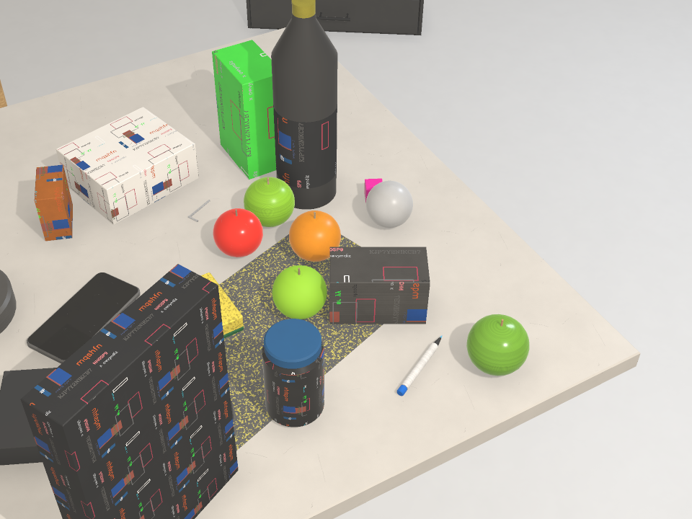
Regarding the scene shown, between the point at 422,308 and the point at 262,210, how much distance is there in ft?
0.89

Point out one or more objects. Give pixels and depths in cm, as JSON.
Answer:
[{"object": "box", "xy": [246, 107], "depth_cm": 136.9}, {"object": "jar", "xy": [293, 373], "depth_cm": 106.1}]

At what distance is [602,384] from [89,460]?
4.795 feet

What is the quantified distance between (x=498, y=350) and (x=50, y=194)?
24.97 inches

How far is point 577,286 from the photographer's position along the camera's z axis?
227.3cm

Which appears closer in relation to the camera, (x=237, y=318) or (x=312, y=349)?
(x=312, y=349)

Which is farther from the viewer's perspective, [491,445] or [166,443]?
[491,445]

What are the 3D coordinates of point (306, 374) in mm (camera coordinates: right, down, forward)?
(-43, 126, 1066)

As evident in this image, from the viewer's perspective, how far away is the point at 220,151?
59.37 inches

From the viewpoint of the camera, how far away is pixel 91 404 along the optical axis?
79.0 cm

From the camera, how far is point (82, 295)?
1.27 metres

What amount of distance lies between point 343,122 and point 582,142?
50.90 inches

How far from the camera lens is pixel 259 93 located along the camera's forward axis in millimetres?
1367

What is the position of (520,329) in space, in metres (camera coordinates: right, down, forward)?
(0.209, 0.083, 1.164)

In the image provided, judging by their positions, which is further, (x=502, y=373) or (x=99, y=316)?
(x=99, y=316)

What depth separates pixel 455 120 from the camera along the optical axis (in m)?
2.74

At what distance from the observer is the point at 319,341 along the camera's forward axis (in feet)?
3.51

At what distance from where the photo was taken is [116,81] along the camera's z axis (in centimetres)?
164.2
